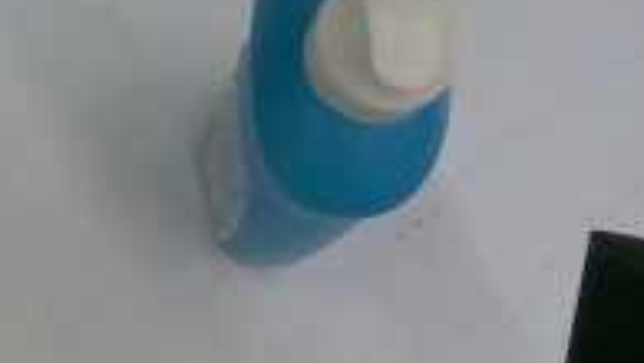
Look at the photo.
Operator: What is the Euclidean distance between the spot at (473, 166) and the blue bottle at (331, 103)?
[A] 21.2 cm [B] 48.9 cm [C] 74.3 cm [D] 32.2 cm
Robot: A
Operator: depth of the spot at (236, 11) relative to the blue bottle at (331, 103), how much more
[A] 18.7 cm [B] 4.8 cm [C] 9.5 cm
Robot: A
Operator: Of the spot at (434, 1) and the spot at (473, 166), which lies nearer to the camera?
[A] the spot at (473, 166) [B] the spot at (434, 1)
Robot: B
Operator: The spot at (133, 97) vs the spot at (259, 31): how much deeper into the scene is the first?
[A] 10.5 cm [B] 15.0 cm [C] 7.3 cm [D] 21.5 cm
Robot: B
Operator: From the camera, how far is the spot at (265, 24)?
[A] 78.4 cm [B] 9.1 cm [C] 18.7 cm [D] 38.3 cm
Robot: C
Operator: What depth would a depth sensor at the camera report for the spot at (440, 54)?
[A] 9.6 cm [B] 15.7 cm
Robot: B
